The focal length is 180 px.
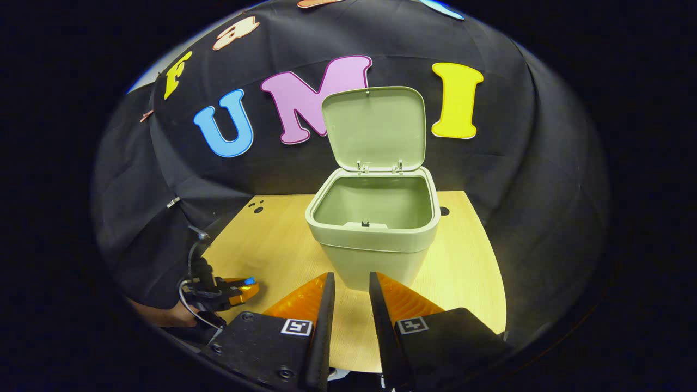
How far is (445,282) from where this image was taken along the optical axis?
35.8 cm

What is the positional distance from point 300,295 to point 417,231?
163 millimetres

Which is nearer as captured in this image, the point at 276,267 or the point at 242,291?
the point at 242,291

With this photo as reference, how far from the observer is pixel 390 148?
32.8 centimetres

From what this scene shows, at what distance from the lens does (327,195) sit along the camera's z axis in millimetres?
337

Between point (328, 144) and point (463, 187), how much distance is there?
0.573 m

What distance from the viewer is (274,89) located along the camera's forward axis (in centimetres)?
40.5

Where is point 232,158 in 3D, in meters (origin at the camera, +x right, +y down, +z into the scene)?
(-0.523, -0.215, 0.637)

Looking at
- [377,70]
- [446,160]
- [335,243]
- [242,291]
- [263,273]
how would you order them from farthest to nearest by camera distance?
[446,160] > [263,273] > [377,70] > [242,291] > [335,243]

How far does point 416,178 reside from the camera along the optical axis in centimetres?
33.9

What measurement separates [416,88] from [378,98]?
0.757 feet

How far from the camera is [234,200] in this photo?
2.928 feet

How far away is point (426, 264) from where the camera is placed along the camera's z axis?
422 millimetres

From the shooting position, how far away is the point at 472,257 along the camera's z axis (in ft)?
1.289

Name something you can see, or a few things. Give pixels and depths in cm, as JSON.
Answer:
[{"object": "bin", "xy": [375, 228], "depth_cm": 22.6}]

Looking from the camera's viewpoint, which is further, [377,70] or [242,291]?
[377,70]

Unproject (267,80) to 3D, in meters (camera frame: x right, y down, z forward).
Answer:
(-0.257, -0.432, 0.378)

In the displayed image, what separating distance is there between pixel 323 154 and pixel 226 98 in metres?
0.467
